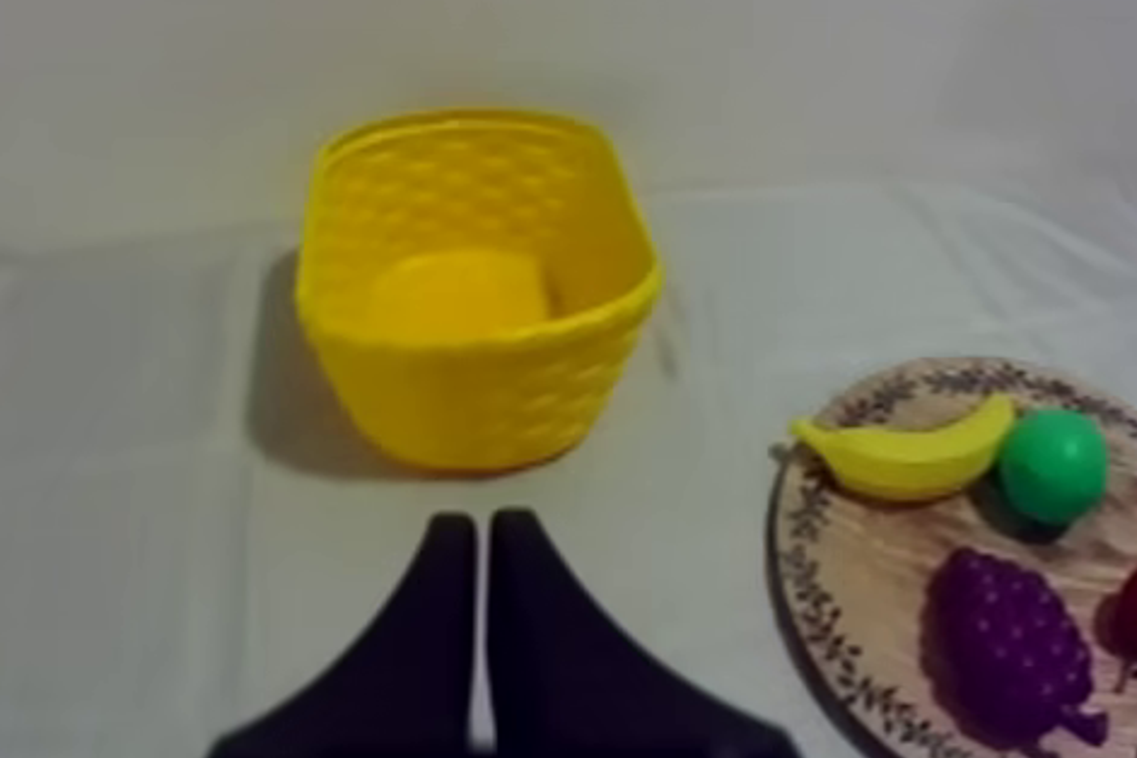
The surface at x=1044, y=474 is 5.2cm above the table.
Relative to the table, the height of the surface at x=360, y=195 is 6.9cm.
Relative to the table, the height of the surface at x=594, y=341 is 9.8cm.
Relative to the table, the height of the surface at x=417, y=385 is 8.4cm.
